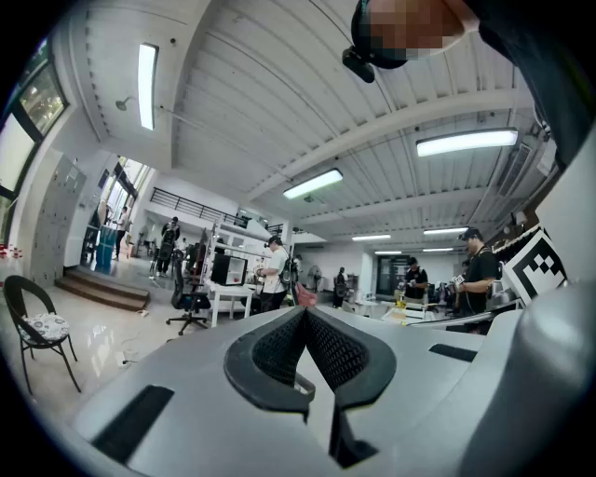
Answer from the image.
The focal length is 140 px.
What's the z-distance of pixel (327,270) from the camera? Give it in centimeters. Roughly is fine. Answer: about 572 centimeters
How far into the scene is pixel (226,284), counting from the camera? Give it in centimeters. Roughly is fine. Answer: about 192 centimeters
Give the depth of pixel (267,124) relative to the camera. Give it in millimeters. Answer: about 1435 millimeters
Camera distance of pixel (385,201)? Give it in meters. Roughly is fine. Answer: about 2.72 meters
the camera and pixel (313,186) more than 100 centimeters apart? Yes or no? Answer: yes
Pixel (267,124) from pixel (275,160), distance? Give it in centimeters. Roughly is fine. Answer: about 67 centimeters
